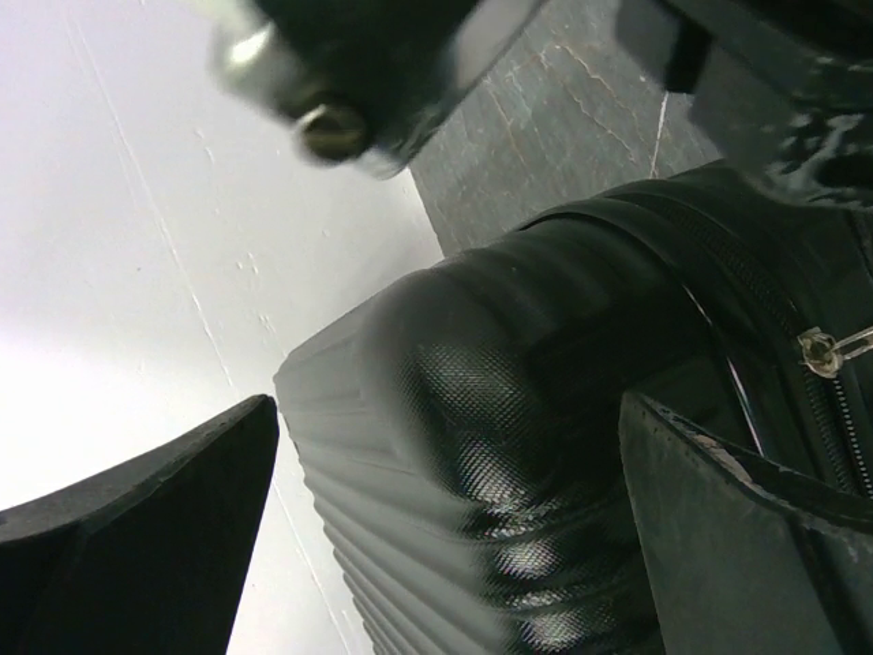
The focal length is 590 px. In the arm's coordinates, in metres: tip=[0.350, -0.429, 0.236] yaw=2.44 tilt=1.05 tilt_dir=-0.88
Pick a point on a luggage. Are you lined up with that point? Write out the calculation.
Luggage: pixel (678, 292)
Going straight down, the gripper lands at: (444, 402)
Gap right in the picture ≈ 0.009 m
Gap up in the picture ≈ 0.014 m
Picture right, in the arm's axes = (cos(yaw), sin(yaw)) = (cos(2.44), sin(2.44)) = (-0.764, 0.645)
Picture up, in the arm's axes = (-sin(yaw), cos(yaw)) = (-0.645, -0.764)
Move = gap right × picture right + gap up × picture up = 0.009 × (-0.764, 0.645) + 0.014 × (-0.645, -0.764) = (-0.016, -0.005) m
Target = tip + move = (0.350, -0.429) + (-0.016, -0.005) = (0.334, -0.434) m
Distance to move = √((-0.016)² + (-0.005)²) = 0.017 m
Lined up (within 0.02 m)? 0.017 < 0.02, so yes
